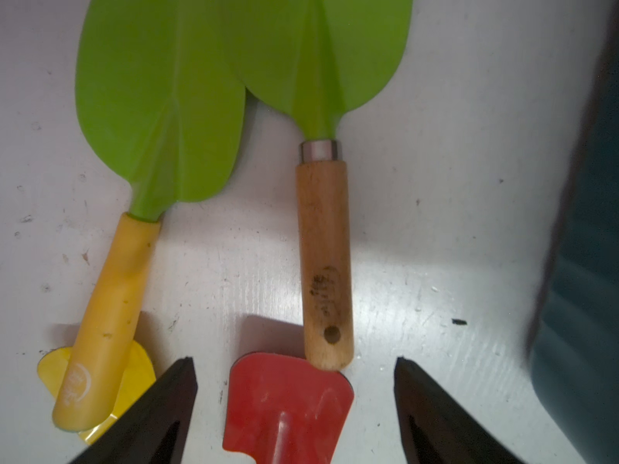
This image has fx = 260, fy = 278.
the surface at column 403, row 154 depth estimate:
11.8 centimetres.
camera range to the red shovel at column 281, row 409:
14.6 centimetres.
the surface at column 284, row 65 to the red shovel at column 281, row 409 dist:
16.1 centimetres.
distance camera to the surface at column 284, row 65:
10.0 centimetres.
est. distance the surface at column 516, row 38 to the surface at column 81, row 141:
19.3 centimetres.
